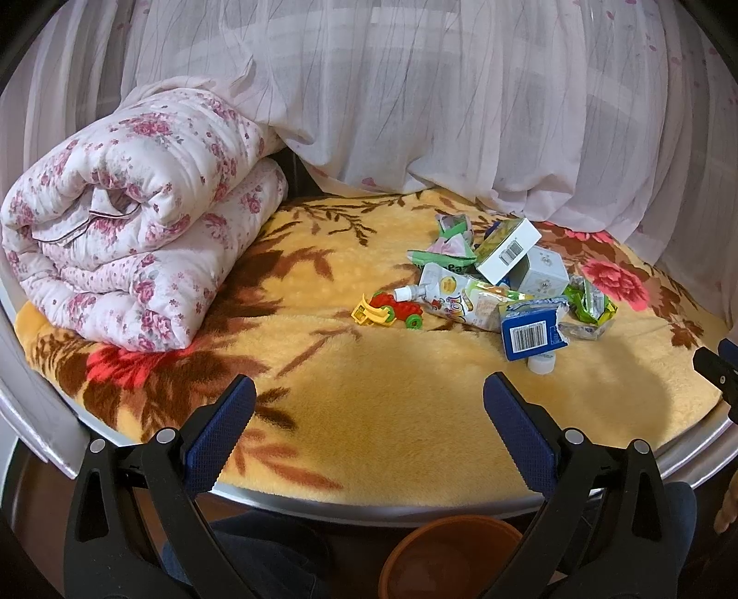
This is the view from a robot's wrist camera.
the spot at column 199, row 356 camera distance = 0.254 m
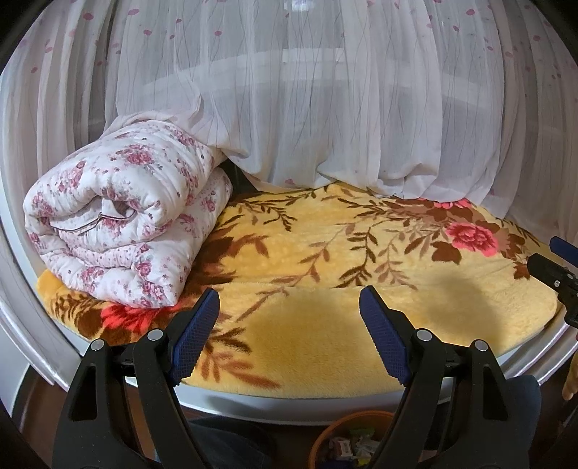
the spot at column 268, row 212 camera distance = 0.650 m
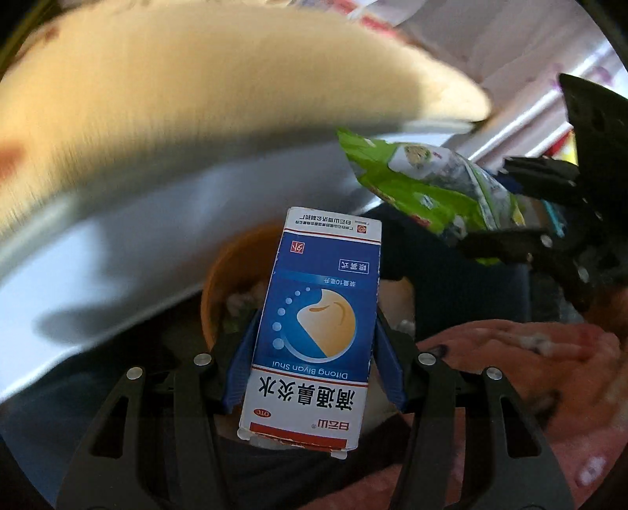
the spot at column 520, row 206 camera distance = 0.124 m
